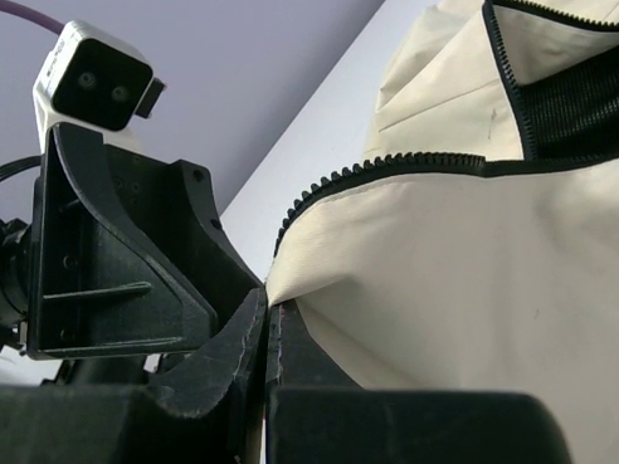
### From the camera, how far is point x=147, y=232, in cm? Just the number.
23.3

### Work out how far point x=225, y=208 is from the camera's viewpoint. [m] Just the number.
0.808

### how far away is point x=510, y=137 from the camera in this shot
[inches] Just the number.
11.8

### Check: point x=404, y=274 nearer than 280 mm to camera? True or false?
true

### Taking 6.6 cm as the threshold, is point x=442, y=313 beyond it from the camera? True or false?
true

